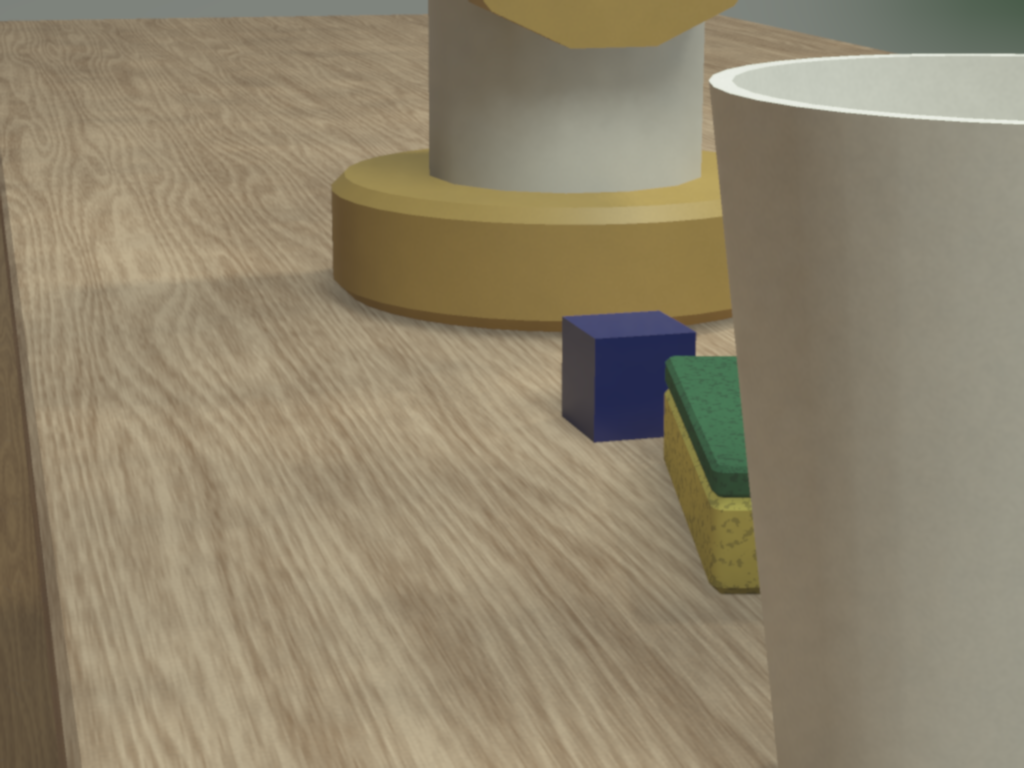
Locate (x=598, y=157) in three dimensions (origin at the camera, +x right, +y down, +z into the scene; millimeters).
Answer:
(25, -65, 604)

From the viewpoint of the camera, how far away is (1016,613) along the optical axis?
25.7cm

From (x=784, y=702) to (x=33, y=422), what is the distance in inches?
10.49

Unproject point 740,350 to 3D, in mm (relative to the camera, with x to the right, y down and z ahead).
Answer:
(30, -4, 281)

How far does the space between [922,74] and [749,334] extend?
2.50 inches

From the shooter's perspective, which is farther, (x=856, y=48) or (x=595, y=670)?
(x=856, y=48)

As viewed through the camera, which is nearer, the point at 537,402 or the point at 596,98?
the point at 537,402

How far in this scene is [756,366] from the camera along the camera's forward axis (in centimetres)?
27.4

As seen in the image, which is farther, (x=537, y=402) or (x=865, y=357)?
(x=537, y=402)

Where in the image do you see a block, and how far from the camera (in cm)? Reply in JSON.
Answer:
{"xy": [619, 372], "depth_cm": 48.4}

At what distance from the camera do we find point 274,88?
120.8 centimetres

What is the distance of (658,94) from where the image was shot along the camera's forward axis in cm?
60.8

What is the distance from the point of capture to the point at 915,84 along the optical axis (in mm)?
314

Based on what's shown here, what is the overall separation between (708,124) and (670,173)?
0.446 m

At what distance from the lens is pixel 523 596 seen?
0.386 metres

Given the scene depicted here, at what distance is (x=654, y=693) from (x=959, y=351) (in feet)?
0.369

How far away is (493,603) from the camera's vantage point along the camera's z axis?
38.2 centimetres

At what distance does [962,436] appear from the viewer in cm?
25.1
